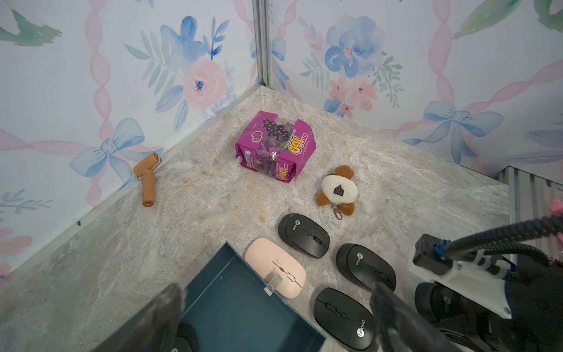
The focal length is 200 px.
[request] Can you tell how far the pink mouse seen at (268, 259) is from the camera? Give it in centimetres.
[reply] Close to 33.0 centimeters.
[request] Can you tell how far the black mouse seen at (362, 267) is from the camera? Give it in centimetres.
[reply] Close to 31.9 centimeters.
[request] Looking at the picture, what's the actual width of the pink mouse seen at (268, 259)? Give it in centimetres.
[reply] My estimate is 5.4 centimeters.
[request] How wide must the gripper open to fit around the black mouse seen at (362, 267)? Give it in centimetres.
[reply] 5.8 centimeters, roughly.
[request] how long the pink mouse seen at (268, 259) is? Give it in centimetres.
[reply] About 10.6 centimeters, I think.
